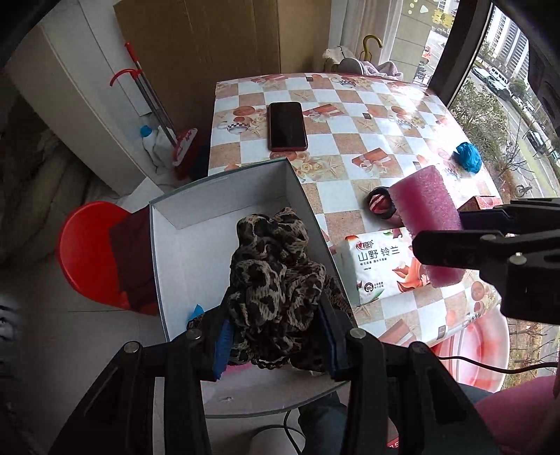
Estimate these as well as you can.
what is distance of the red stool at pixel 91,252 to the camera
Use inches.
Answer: around 18.4 in
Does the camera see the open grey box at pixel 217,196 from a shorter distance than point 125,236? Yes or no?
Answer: yes
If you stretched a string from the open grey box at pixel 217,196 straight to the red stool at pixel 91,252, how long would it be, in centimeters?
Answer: around 49.7 cm
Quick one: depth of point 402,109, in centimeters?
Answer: around 45.8 cm
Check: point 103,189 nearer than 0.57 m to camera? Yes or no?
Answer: no
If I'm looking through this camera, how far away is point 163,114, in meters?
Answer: around 0.691 m
